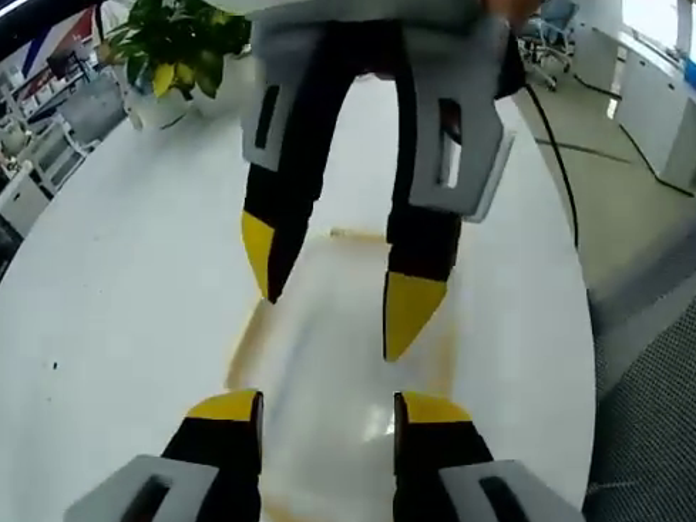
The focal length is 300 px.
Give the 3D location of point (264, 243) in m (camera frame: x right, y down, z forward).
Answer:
(-0.037, -0.007, 0.129)

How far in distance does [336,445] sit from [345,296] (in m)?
0.124

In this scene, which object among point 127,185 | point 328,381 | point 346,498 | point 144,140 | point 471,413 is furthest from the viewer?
point 144,140

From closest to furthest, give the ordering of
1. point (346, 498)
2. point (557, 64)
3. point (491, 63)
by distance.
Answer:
point (491, 63), point (346, 498), point (557, 64)

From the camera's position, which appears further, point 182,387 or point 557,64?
point 557,64

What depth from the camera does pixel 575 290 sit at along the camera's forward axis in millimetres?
222

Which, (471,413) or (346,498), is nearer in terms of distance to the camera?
(346,498)

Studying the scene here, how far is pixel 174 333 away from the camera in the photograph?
258 millimetres

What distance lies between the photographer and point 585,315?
0.207 metres

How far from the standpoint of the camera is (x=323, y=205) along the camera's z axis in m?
0.326

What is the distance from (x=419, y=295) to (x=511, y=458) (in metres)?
0.170

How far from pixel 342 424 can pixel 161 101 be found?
2.511 feet

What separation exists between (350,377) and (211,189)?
318mm

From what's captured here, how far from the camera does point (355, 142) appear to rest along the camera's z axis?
15.38 inches

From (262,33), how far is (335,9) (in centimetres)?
3.5

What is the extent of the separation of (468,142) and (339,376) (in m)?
0.190

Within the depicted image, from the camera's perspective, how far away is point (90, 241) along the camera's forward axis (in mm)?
386

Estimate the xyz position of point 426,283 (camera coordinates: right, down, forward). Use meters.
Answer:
(0.026, 0.008, 0.100)

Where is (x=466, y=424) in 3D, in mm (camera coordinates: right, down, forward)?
(38, 52, 80)

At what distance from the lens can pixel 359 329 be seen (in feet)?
0.782

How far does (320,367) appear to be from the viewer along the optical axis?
22.4 cm

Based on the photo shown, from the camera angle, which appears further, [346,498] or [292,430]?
[292,430]

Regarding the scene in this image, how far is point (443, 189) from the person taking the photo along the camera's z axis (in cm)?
8.6
